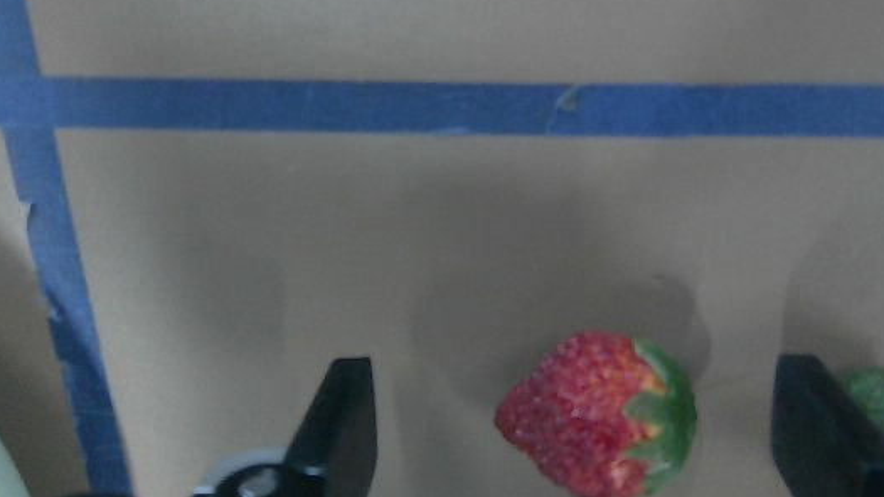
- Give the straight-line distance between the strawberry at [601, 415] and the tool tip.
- Around 0.9 in
